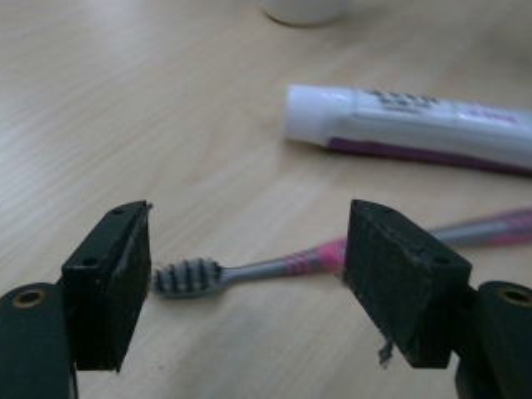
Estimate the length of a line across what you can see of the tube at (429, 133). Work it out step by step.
True size ≈ 2.9 cm
Opposite edges: (426, 160), (434, 99)
Size in the image = sqrt((434 - 426)^2 + (160 - 99)^2) = 62 px
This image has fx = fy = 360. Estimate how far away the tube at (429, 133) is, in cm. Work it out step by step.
Distance from the camera = focal length * true size / size in the image = 360 * 2.9 / 62 = 16.8 cm
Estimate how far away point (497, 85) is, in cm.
22.0
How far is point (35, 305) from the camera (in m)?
0.064
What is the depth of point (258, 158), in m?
0.194
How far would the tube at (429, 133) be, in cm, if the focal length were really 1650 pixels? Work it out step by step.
Distance from the camera = focal length * true size / size in the image = 1650 * 2.9 / 62 = 77.2 cm
